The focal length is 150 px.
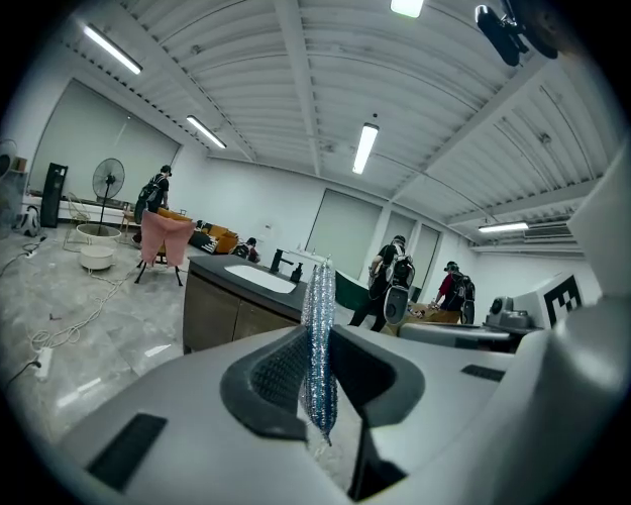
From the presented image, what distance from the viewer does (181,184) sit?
3423mm

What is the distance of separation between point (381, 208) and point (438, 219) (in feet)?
5.095

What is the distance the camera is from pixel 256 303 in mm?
697

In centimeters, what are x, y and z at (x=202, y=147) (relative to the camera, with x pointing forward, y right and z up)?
(342.4, -338.7, 313.1)

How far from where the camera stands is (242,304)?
0.706 meters

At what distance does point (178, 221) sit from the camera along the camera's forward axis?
4.233 ft

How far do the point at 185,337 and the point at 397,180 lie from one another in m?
3.859

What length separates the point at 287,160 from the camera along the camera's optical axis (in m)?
3.538

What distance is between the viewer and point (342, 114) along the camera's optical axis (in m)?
1.648

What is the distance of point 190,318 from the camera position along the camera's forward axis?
74.7 centimetres

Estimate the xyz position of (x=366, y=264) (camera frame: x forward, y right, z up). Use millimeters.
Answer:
(3678, 1281, -290)

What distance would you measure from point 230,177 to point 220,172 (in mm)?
444

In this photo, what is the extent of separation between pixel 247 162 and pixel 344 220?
3.184 meters

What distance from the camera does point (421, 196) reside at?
9.534 ft

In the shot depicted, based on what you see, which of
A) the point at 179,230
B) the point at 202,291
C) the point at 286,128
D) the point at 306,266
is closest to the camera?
the point at 202,291

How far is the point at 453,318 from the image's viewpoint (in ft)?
6.092

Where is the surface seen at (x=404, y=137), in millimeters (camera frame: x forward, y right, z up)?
(1650, 1233, 1603)

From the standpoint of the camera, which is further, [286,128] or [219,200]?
[219,200]

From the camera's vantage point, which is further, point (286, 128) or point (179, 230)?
point (286, 128)

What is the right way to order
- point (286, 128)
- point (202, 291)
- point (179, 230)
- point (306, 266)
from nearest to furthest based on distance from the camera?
point (202, 291)
point (179, 230)
point (286, 128)
point (306, 266)

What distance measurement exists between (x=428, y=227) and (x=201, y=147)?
22.795ft

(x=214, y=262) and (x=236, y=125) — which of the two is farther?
(x=236, y=125)

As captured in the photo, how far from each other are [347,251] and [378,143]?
2470 mm
